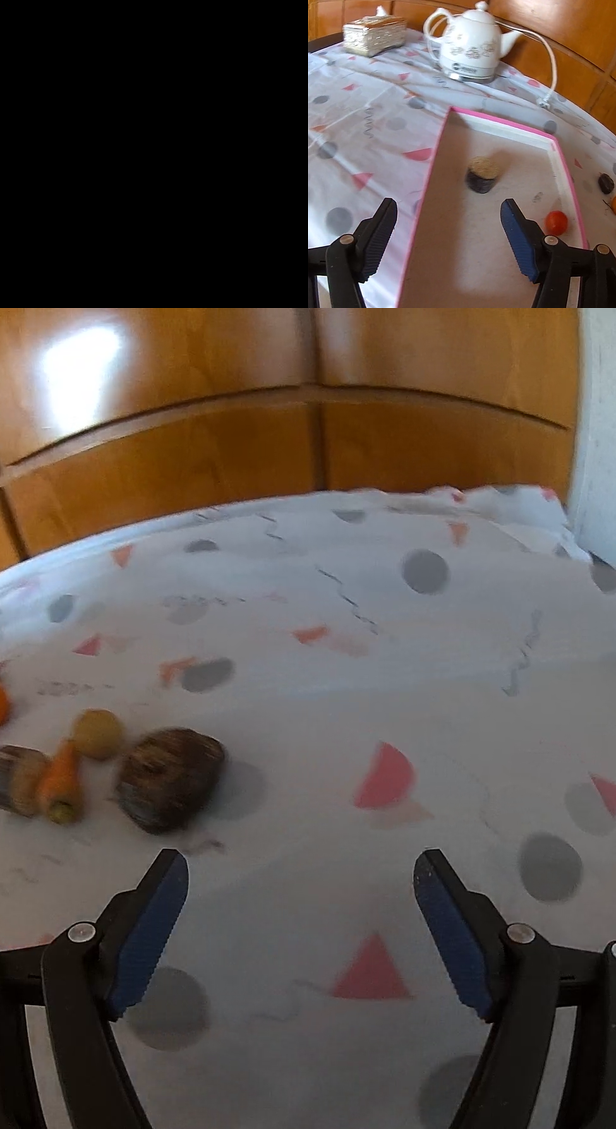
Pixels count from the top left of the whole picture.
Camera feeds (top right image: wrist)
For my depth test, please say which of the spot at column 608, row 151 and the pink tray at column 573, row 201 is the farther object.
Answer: the spot at column 608, row 151
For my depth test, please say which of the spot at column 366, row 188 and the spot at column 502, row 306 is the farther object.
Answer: the spot at column 366, row 188
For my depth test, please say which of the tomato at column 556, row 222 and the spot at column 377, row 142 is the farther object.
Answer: the spot at column 377, row 142
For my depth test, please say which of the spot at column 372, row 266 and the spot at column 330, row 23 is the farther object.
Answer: the spot at column 330, row 23
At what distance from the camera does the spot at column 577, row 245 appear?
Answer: 0.176 m
